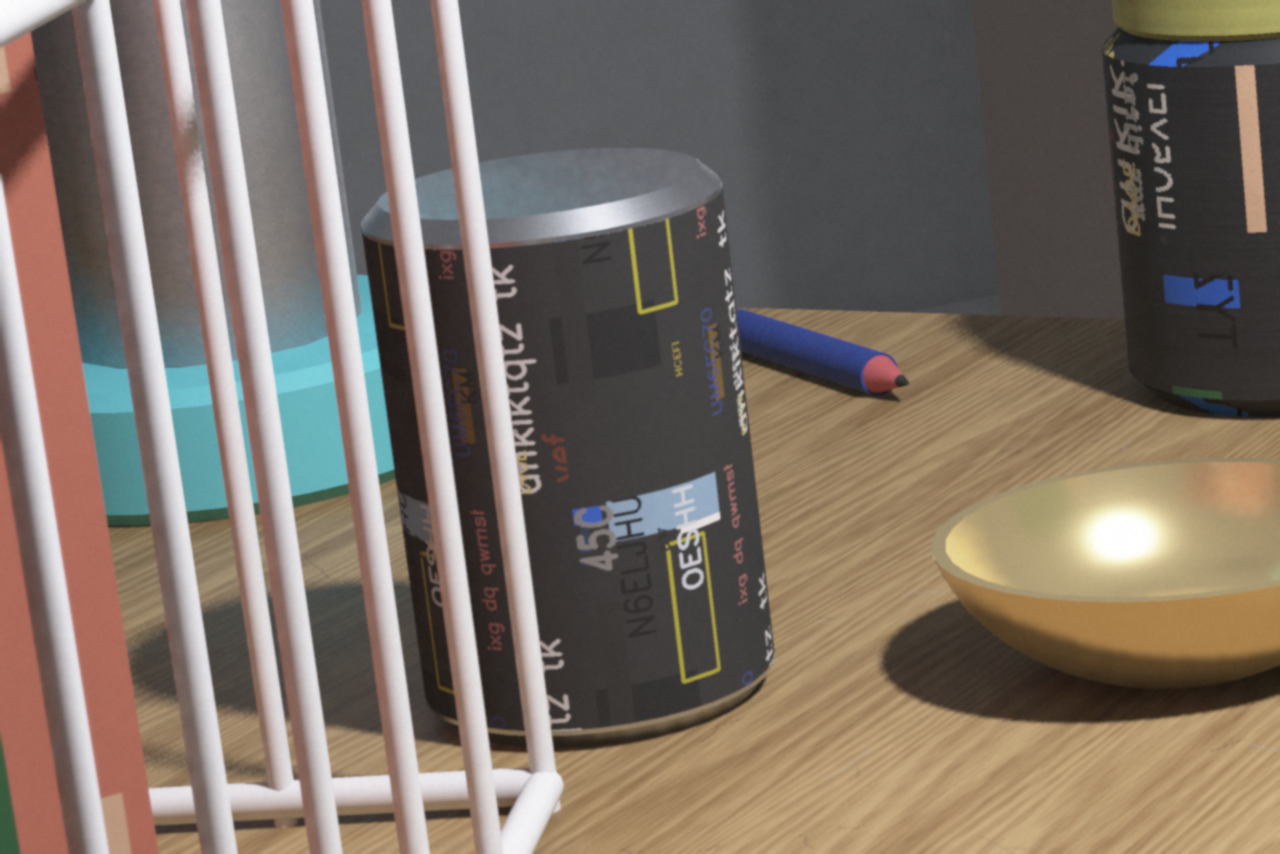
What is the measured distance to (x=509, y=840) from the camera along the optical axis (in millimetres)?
711

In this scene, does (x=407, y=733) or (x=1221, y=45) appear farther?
(x=1221, y=45)

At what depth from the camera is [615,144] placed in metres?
4.177

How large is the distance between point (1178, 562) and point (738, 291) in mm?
3437

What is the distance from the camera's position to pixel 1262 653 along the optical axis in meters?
0.757

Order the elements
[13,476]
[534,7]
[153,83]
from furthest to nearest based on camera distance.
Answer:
[534,7]
[153,83]
[13,476]

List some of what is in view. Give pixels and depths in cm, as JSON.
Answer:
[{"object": "can", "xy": [589, 442], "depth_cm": 76.2}, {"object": "marker", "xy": [818, 354], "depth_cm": 104.3}]

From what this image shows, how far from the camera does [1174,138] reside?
0.949 meters

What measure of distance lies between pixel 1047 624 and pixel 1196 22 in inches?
9.30

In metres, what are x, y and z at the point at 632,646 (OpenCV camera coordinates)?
(-0.002, 0.044, 0.774)

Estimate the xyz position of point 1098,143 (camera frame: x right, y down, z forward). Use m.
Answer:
(0.291, -0.180, 2.450)

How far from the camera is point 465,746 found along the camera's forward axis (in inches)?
27.17

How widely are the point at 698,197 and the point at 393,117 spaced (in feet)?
0.399

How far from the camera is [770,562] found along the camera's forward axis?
89.1 centimetres

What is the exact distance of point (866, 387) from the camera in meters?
1.024

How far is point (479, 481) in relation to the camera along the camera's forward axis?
2.520ft

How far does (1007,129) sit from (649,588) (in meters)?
1.741

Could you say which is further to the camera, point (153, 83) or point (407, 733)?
point (153, 83)
